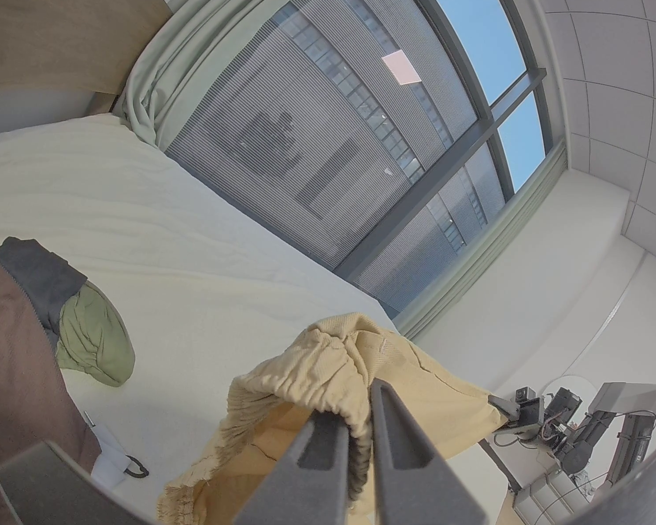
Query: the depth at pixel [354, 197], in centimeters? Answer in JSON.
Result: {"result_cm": 141.6}
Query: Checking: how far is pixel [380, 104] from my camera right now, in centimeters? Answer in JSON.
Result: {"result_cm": 112.7}
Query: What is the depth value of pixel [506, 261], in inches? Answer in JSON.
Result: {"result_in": 71.6}
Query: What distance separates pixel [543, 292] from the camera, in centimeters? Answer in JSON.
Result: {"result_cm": 152.9}
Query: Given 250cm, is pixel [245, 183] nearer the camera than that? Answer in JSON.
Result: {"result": true}
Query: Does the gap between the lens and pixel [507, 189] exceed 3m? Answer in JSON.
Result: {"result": false}
